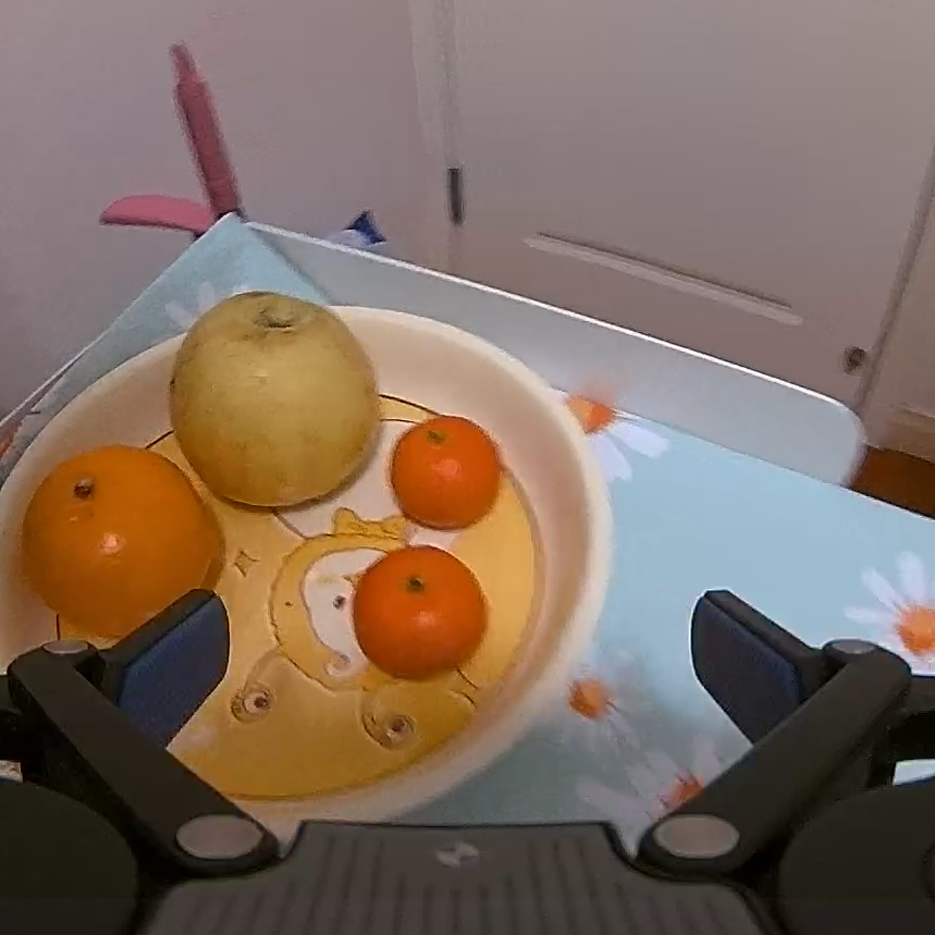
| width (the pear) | 67 mm |
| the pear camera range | 243 mm |
